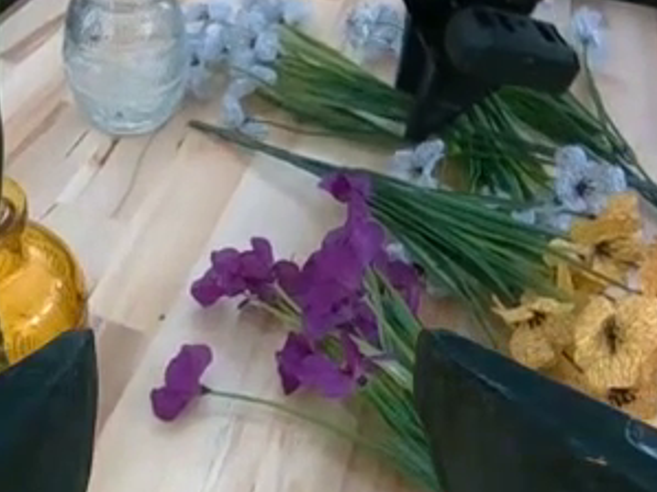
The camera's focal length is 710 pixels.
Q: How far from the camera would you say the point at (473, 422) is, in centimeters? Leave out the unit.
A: 9.3
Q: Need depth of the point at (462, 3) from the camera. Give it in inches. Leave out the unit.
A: 14.6
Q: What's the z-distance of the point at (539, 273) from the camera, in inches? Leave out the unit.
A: 13.5
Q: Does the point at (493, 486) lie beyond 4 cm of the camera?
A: yes
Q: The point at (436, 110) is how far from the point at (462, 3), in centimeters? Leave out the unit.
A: 5.9
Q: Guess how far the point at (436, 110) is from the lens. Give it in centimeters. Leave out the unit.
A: 40.6
